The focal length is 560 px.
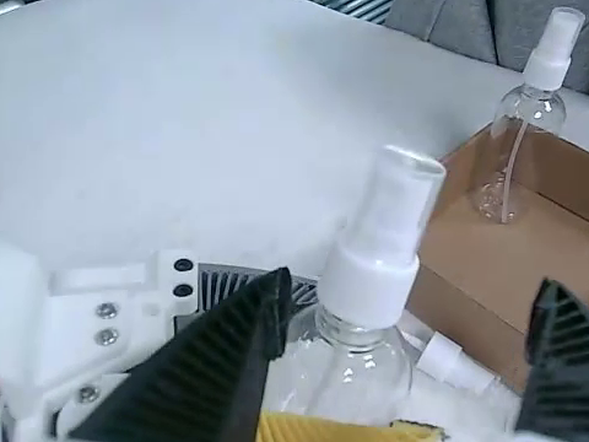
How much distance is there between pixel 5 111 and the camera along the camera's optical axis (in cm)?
51.4

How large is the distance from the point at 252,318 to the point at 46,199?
14.40 inches

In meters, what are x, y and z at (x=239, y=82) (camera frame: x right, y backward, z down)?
(-0.053, -0.539, -0.134)

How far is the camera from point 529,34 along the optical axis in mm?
505

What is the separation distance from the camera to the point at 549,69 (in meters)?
0.327

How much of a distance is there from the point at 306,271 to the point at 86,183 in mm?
195

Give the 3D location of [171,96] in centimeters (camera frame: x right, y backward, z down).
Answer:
(-11.6, -52.6, -11.8)

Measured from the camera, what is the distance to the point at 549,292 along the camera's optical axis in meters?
0.112

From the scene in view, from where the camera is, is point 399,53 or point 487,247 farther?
point 399,53

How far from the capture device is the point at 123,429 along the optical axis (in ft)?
0.281

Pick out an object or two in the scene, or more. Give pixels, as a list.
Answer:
- bottle (365, 339)

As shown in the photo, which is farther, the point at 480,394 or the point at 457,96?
the point at 457,96

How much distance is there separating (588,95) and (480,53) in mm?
108

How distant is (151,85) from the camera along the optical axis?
538 mm

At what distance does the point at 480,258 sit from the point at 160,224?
23.0 cm

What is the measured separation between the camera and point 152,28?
0.618 meters

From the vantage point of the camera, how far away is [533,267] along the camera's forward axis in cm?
37.3
